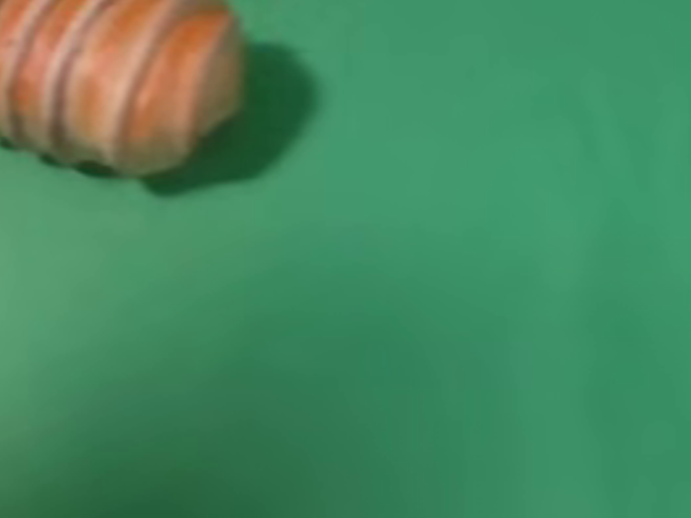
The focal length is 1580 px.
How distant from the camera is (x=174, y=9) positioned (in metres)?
0.455

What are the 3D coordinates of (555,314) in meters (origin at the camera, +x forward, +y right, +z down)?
(0.415, 0.055, 0.015)

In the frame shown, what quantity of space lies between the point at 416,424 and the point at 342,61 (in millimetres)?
135

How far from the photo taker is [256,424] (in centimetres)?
41.6

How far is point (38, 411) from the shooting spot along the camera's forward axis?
0.433 meters

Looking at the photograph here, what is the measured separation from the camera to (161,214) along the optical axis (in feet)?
1.531

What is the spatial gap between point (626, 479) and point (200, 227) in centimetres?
14.8

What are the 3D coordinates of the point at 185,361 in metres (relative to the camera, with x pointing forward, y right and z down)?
(0.433, -0.042, 0.027)

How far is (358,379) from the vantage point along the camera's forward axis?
41.6 cm

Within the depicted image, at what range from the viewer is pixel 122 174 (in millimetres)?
478

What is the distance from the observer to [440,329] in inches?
16.55

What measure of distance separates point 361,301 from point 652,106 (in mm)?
104

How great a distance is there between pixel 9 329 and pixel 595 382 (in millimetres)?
164

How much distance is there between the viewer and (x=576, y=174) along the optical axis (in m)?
0.443

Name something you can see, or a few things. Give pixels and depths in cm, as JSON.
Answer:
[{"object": "orange ridged roll", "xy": [22, 46], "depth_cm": 46.0}]
